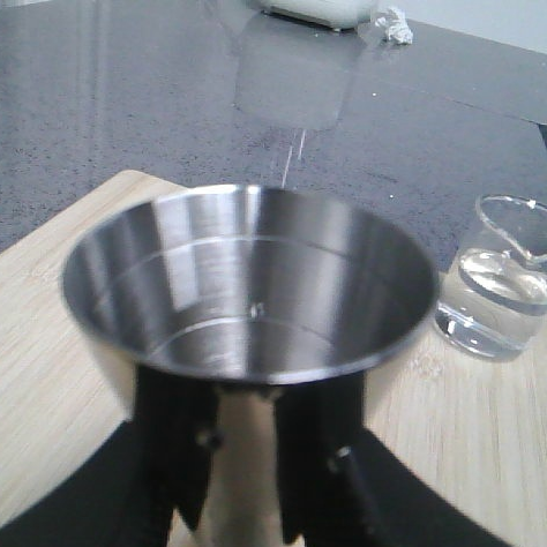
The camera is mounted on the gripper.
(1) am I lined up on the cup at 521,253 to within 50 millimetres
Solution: nope
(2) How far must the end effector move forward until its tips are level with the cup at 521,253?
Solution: Along the gripper's pointing direction, the cup at 521,253 lies ahead of the fingertips by 133 millimetres.
